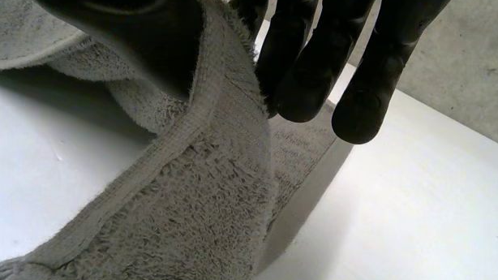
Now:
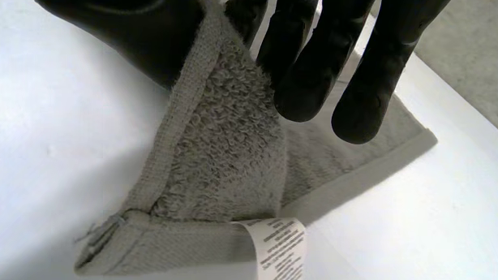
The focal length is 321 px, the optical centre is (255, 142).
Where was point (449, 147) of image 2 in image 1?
[467, 175]
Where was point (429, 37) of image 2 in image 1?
[413, 76]
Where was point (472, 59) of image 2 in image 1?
[459, 87]
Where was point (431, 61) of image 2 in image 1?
[421, 96]
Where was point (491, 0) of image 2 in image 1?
[459, 34]
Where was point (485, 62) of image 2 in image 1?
[471, 88]
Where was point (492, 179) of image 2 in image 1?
out of view
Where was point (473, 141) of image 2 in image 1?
[486, 164]
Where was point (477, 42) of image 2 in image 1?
[458, 72]
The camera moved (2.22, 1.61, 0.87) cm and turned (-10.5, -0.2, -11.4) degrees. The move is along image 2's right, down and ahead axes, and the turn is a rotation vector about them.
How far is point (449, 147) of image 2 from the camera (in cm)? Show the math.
Same point in image 1: (467, 175)
Lens distortion: small
Corrected for the turn = (467, 175) rotated by (10.5, 0.2, 11.4) degrees = (461, 157)
Shift in x = 461 - 449 = 12 px
Pixels from centre = 461 - 255 = 206 px
Depth = (focal length · move right - pixels from centre · move ahead) / shift = (321 · 2.22 - 206 · 0.87) / 12 = (712.62 - 179.22) / 12 = 533.4 / 12 = 44.4 cm
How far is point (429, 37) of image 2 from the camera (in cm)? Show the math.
Same point in image 1: (413, 76)
Lens distortion: small
Corrected for the turn = (413, 76) rotated by (10.5, 0.2, 11.4) degrees = (438, 47)
Shift in y = 47 - 37 = 10 px
Pixels from centre = 47 - 142 = -95 px
Depth = (focal length · move down - pixels from centre · move ahead) / shift = (321 · 1.61 - (-95) · 0.87) / 10 = (516.81 - (-82.65)) / 10 = 599.46 / 10 = 59.9 cm
